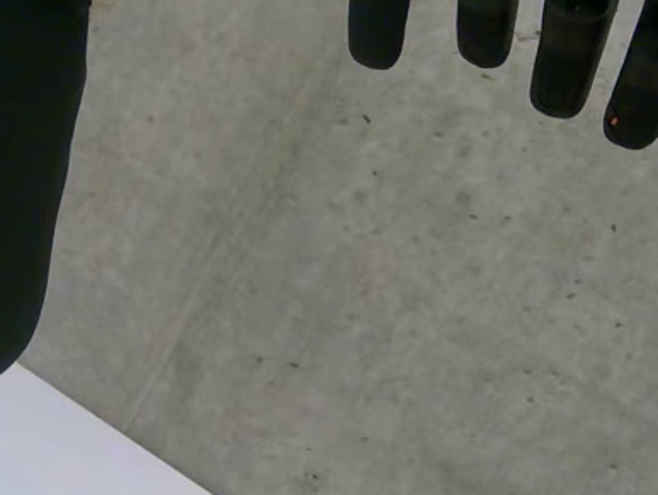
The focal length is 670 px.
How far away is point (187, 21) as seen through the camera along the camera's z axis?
0.745 m

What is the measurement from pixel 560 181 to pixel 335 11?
28.6 cm

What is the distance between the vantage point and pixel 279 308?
706mm

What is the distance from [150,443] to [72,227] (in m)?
0.258

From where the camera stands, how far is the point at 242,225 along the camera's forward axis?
2.363ft

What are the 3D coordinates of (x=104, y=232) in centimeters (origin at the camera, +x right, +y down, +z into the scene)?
(-24.9, -1.6, 75.9)

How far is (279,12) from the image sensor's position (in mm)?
720

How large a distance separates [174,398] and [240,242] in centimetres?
18.7

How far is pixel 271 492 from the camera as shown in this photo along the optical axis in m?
0.699

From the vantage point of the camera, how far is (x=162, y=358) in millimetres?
735

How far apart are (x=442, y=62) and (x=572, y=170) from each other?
167mm

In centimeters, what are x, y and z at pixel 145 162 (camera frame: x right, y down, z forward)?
(-20.1, -9.2, 75.0)

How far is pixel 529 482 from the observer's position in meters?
0.636

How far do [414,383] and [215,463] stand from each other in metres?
0.235

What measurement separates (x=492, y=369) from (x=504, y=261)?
0.108m

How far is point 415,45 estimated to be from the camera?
68.4 cm

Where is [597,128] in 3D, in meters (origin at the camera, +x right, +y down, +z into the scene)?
(0.256, -0.113, 0.636)

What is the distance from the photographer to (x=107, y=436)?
28.15 inches
